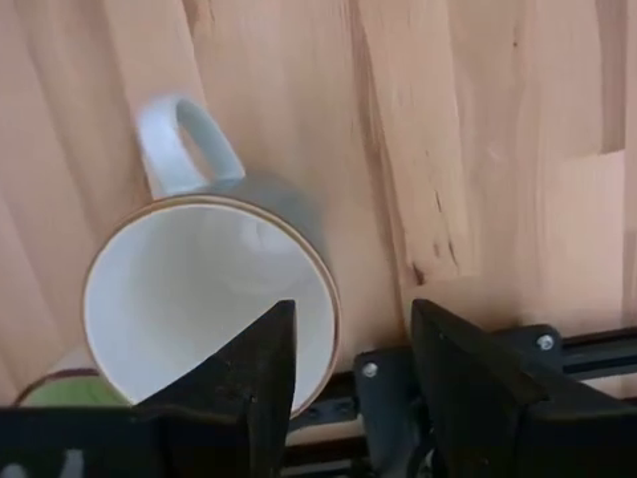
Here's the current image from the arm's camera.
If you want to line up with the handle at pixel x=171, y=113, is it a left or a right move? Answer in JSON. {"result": "left"}
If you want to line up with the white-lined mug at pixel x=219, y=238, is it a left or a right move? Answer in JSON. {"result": "left"}
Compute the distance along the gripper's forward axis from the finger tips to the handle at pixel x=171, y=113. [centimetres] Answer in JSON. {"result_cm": 6.6}
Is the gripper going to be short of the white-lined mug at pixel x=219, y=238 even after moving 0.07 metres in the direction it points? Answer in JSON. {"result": true}
